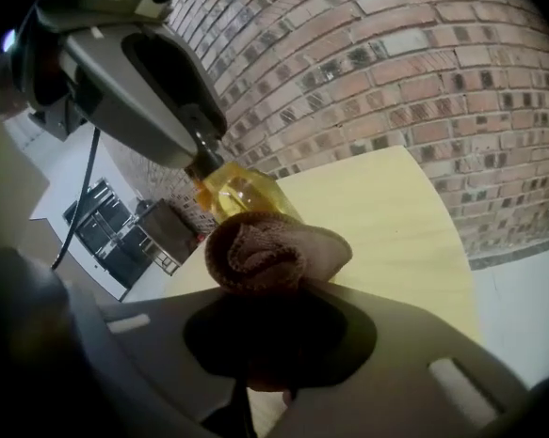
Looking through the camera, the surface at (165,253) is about 155.7 centimeters away.
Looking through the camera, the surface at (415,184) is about 17.0 centimeters away.
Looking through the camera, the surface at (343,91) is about 26.5 centimeters away.
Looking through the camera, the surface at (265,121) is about 43.3 centimeters away.
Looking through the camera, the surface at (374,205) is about 19.9 centimeters away.
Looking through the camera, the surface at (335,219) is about 22.9 centimeters away.
